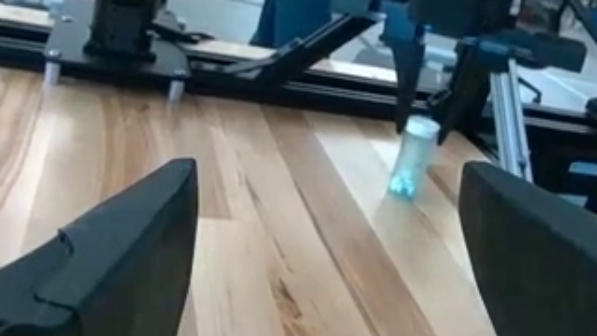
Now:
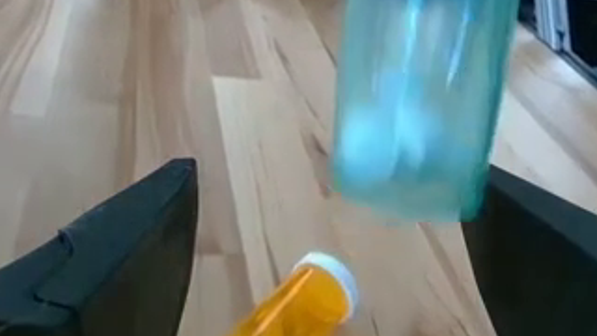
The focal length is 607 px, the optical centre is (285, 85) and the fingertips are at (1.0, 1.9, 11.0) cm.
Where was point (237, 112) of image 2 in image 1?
[207, 256]
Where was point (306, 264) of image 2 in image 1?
out of view
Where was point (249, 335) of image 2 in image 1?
out of view
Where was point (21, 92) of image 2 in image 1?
out of view
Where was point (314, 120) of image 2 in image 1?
[281, 262]
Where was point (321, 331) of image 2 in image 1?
out of view
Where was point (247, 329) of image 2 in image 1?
out of view
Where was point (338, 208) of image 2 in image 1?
out of view
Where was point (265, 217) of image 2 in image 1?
out of view
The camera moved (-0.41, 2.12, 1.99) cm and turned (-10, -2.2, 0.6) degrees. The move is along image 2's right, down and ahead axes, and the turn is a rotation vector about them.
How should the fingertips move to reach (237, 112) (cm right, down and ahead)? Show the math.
In image 1: (207, 256)
Lens distortion: small
Corrected for the turn = (207, 256) rotated by (10, 2.2, -0.6) degrees = (234, 146)
Parallax in y = 146 − 112 = 34 px
Pixels from centre = 146 − 85 = 61 px
Depth = (focal length × move down − pixels from centre × move ahead) ÷ parallax = (607 × 2.12 − 61 × 1.99) ÷ 34 = (1286.84 − 121.39) ÷ 34 = 1165.45 ÷ 34 = 34.3 cm
Right of the camera = (x − centre x) × depth ÷ focal length = (237 − 285) × 34.3 ÷ 607 = -2.7 cm
Down from the camera = (y − centre y) × depth ÷ focal length = (112 − 85) × 34.3 ÷ 607 = 1.5 cm
From the fingertips = (right, down, depth) − fingertips = (-2.7, 1.5, 34.3) − (1.0, 1.9, 11.0) = (-3.7, -0.4, 23.3) cm
Would closing now pinch that exact spot? no
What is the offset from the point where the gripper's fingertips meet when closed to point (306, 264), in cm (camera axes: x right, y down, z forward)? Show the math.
In image 1: out of view, so can't triangulate
Depth by eye ≈ 22.2 cm
Right of the camera = (x − centre x) × depth ÷ focal length = (306 − 285) × 22.2 ÷ 607 = 0.8 cm
Down from the camera = (y − centre y) × depth ÷ focal length = (264 − 85) × 22.2 ÷ 607 = 6.5 cm
From the fingertips = (right, down, depth) − fingertips = (0.8, 6.5, 22.2) − (1.0, 1.9, 11.0) = (-0.2, 4.6, 11.2) cm
Would closing now pinch that exact spot? no
